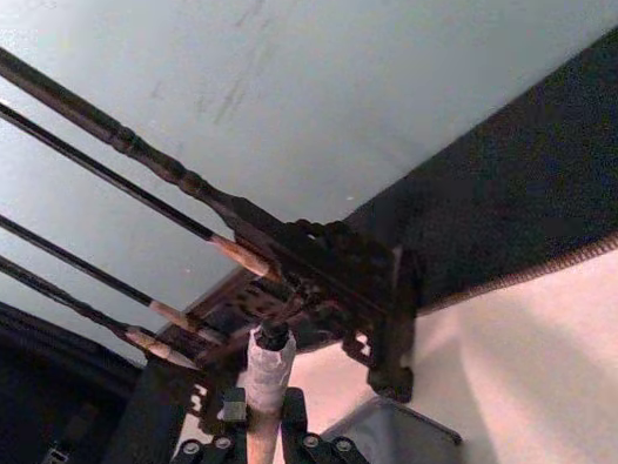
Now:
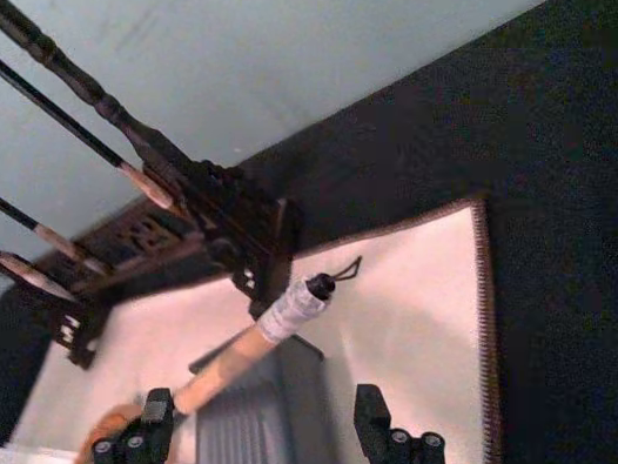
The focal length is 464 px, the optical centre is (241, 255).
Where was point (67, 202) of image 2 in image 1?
[194, 270]
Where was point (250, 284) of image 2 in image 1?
[365, 351]
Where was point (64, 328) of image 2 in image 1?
[193, 397]
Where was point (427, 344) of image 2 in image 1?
[604, 430]
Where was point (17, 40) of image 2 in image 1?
[100, 137]
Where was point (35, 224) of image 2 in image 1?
[150, 301]
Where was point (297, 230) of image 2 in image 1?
[419, 282]
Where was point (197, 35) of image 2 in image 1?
[289, 93]
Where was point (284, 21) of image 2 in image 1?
[376, 59]
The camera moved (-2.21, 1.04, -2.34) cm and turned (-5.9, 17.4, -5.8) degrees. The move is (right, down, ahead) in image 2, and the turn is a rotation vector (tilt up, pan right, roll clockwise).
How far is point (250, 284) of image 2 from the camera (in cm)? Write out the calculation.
Same point in image 1: (365, 351)
Lens distortion: small
Corrected for the turn = (365, 351) rotated by (5.9, -17.4, 5.8) degrees = (213, 304)
Shift in x = 213 - 250 = -37 px
Pixels from centre = 213 - 241 = -28 px
Depth = (focal length * move right - pixels from centre * move ahead) / shift = (464 * (-2.21) - (-28) * (-2.34)) / (-37) = (-1025.44 - 65.52) / (-37) = -1090.96 / (-37) = 29.5 cm
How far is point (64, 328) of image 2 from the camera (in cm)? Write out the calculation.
Same point in image 1: (193, 397)
Lens distortion: small
Corrected for the turn = (193, 397) rotated by (5.9, -17.4, 5.8) degrees = (32, 342)
Shift in x = 32 - 64 = -32 px
Pixels from centre = 32 - 241 = -209 px
Depth = (focal length * move right - pixels from centre * move ahead) / shift = (464 * (-2.21) - (-209) * (-2.34)) / (-32) = (-1025.44 - 489.06) / (-32) = -1514.5 / (-32) = 47.3 cm
